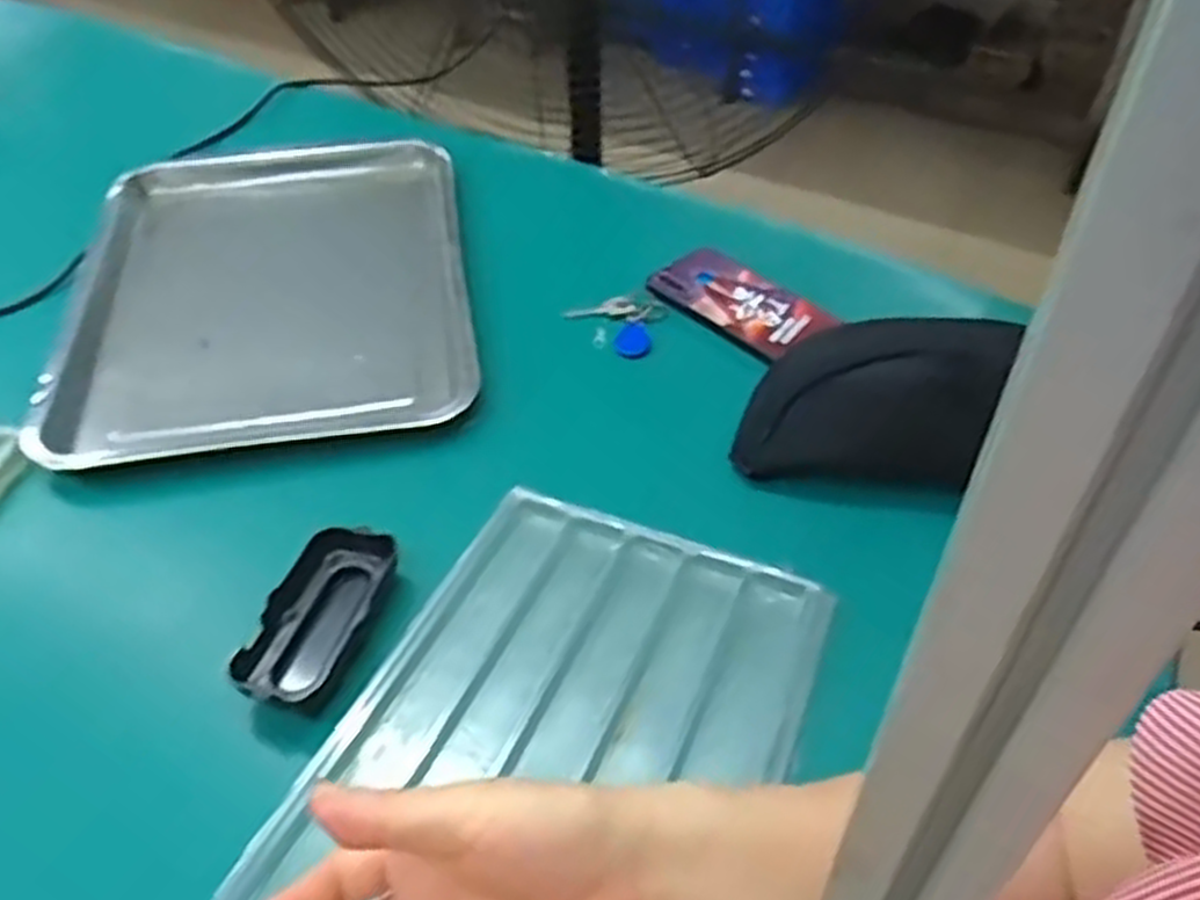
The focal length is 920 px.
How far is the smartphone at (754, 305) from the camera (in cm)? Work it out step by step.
Opposite edges: (645, 285), (839, 323)
Physical size parallel to the image plane ~ 15.6 cm
Size in pixels = sqrt((839 - 645)**2 + (323 - 285)**2) = 198 px
Distance = focal length * physical size / size in pixels = 920 * 15.6 / 198 = 72.5 cm
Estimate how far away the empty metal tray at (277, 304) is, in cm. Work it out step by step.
Opposite edges: (18, 432), (480, 375)
Physical size parallel to the image plane ~ 36.8 cm
Size in pixels = sqrt((480 - 18)**2 + (432 - 375)**2) = 466 px
Distance = focal length * physical size / size in pixels = 920 * 36.8 / 466 = 72.7 cm
